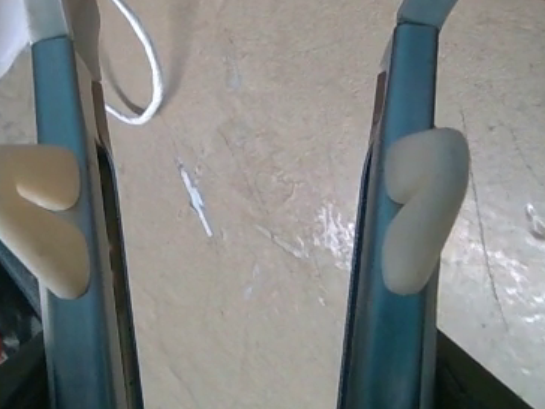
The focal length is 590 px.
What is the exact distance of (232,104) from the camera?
222 mm

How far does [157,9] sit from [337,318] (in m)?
0.146

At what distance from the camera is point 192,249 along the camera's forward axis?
266mm

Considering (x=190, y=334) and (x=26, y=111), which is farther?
(x=26, y=111)

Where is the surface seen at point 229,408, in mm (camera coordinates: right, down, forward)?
(-20, 91, 273)

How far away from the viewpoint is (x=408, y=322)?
7.5 cm

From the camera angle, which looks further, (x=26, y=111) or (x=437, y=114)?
(x=26, y=111)

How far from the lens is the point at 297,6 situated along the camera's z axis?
188 millimetres

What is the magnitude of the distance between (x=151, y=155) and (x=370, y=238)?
0.208 m

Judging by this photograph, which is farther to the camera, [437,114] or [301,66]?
[301,66]

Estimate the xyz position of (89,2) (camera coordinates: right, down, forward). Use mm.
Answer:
(-29, -32, 89)

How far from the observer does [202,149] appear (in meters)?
0.243

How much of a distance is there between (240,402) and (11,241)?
21.2 centimetres

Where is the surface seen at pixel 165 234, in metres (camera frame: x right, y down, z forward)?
(-0.051, 0.014, 0.279)

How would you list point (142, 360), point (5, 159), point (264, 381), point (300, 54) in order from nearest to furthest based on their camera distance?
point (5, 159)
point (300, 54)
point (264, 381)
point (142, 360)

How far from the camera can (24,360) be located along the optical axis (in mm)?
79

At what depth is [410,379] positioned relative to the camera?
75 mm

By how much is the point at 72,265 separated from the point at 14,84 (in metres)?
0.350

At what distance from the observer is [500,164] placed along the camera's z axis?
0.505 ft

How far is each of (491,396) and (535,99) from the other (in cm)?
9.4

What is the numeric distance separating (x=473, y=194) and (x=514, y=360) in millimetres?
46

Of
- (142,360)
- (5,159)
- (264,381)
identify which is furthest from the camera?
(142,360)

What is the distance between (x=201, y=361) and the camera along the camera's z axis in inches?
11.11
